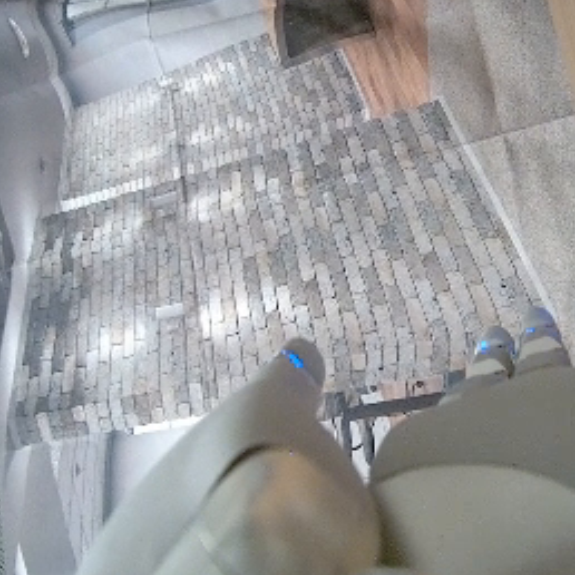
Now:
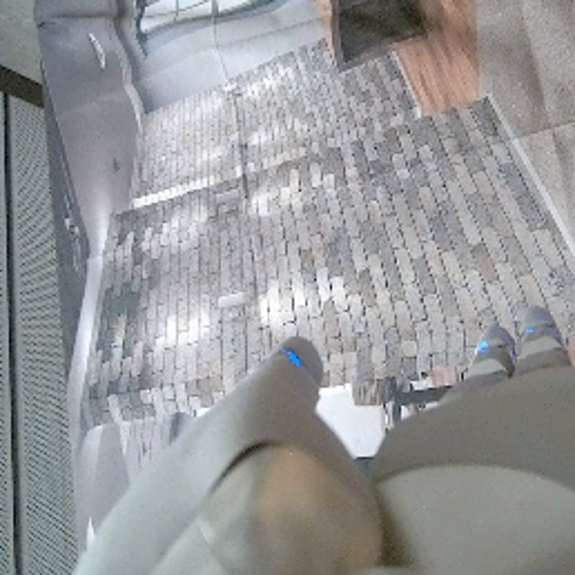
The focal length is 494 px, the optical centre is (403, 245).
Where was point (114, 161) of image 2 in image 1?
[40, 160]
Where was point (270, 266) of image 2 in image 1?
[211, 274]
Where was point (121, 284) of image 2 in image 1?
[49, 293]
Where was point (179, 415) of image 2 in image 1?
[115, 433]
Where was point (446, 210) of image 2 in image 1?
[397, 217]
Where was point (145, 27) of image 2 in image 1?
[73, 14]
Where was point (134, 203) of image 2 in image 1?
[63, 206]
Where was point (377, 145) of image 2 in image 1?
[324, 148]
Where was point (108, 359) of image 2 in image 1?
[36, 375]
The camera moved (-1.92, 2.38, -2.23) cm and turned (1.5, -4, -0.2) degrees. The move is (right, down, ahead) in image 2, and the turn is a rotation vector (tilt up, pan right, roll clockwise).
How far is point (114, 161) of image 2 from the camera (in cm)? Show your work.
Match in image 1: (40, 160)
Lens distortion: small, but non-square pixels can throw off triangulation
Depth ≈ 74.8 cm
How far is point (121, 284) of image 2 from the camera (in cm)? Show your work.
Match in image 1: (49, 293)
Lens distortion: small
With the camera's turn undone = (49, 293) rotated by (-1.5, 4, 0.2) degrees = (98, 302)
Shift in x = 98 - 121 = -23 px
Pixels from centre = 98 - 403 = -305 px
Depth = (focal length × move right - pixels from centre × move ahead) / shift = (494 × (-1.92) - (-305) × (-2.23)) / (-23) = (-948.48 - 680.15) / (-23) = -1628.63 / (-23) = 70.8 cm
